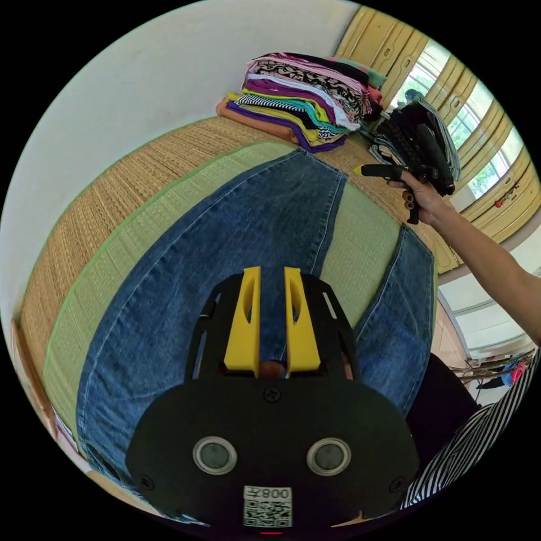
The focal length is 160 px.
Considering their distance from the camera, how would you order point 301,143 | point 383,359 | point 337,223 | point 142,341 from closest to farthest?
point 142,341 < point 383,359 < point 337,223 < point 301,143

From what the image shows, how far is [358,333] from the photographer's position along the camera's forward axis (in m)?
0.290

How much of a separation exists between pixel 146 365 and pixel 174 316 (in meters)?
0.100

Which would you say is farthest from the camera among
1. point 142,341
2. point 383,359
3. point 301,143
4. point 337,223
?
point 301,143

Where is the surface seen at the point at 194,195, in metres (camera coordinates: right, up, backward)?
(-0.192, 0.195, -0.329)

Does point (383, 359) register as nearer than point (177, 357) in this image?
No

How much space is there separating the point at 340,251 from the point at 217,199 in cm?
30.5

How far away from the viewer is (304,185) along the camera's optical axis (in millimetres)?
405

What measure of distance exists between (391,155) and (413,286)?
81.4 centimetres

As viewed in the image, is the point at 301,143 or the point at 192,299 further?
the point at 301,143

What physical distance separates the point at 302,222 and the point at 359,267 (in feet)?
0.579

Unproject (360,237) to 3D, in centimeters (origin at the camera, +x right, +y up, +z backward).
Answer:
(24.0, 10.5, -39.1)

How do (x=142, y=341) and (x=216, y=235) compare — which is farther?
(x=216, y=235)

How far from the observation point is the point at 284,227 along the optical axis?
334 mm

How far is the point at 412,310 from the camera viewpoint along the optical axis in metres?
0.335

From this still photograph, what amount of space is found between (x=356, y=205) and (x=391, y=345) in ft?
1.364

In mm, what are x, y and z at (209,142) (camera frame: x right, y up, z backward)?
(-226, 465, -412)

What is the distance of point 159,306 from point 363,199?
0.643 metres

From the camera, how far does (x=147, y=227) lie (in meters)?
0.278

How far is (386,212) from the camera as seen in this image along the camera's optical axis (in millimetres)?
478

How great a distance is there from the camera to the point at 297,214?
0.356 m

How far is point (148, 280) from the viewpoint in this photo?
0.225 m

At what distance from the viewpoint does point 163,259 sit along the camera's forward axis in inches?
9.61
